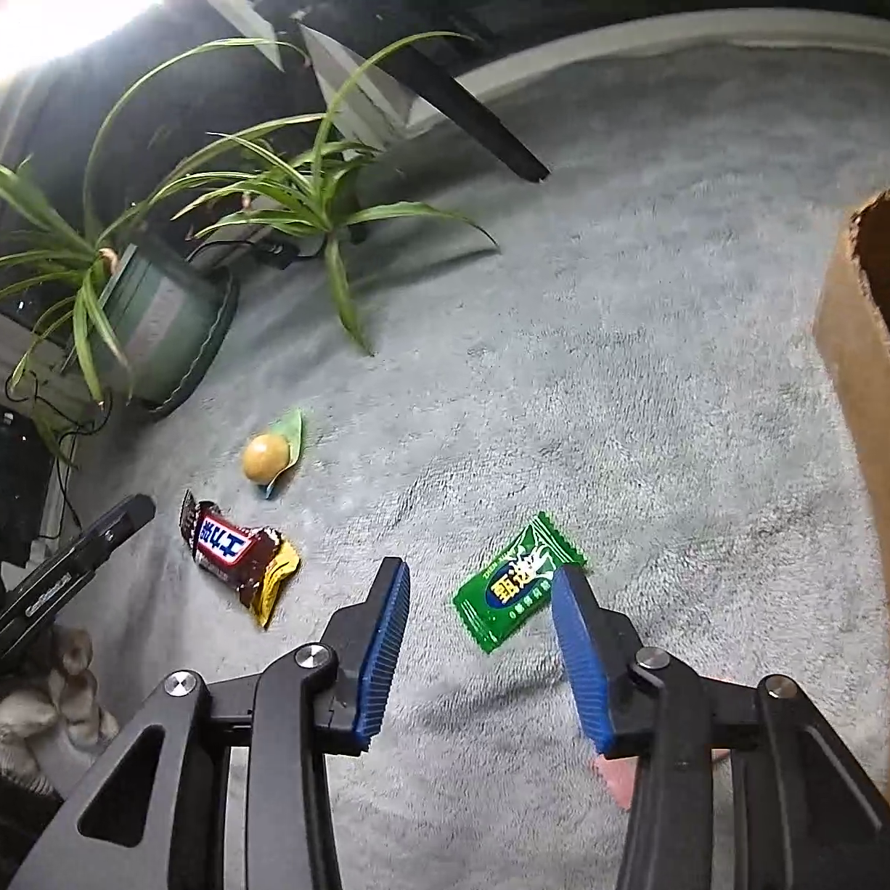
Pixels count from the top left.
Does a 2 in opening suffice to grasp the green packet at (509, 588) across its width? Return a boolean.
true
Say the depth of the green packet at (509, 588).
~5.8 in
